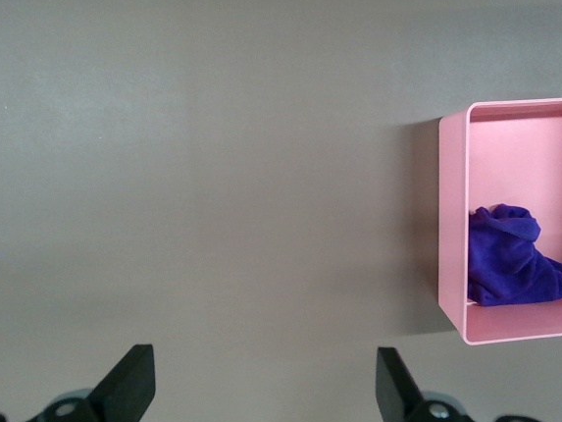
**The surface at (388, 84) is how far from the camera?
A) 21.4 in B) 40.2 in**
A

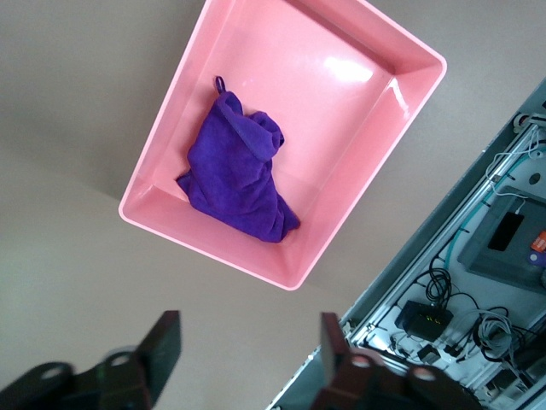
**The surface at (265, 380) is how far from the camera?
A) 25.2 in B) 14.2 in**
A

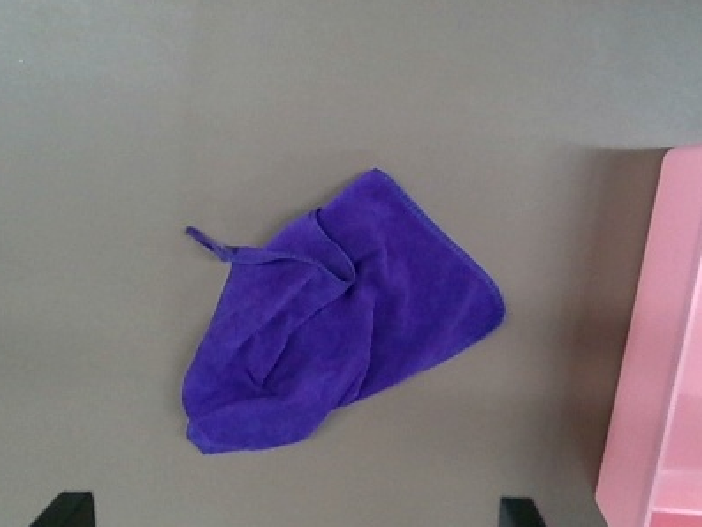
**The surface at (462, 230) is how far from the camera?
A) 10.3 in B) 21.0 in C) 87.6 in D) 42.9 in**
B

